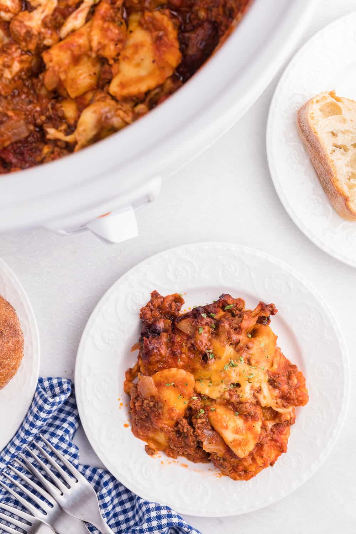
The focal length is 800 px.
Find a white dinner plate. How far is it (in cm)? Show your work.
Pixel: (201, 288)
Endpoints: (88, 437), (331, 315)
Span in the image = √((331 − 88)² + (437 − 315)²) = 272 px
Physical span ≈ 22.3 cm
Depth = focal length × physical span ÷ span in the image = 800 × 22.3 ÷ 272 = 65.6 cm
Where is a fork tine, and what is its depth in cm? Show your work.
Pixel: (55, 463)
Endpoints: (39, 434), (73, 481)
Span in the image = √((73 − 39)² + (481 − 434)²) = 58 px
Physical span ≈ 4.6 cm
Depth = focal length × physical span ÷ span in the image = 800 × 4.6 ÷ 58 = 63.4 cm
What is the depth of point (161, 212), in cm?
65.9
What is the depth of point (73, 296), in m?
0.66
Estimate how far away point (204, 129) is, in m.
0.42
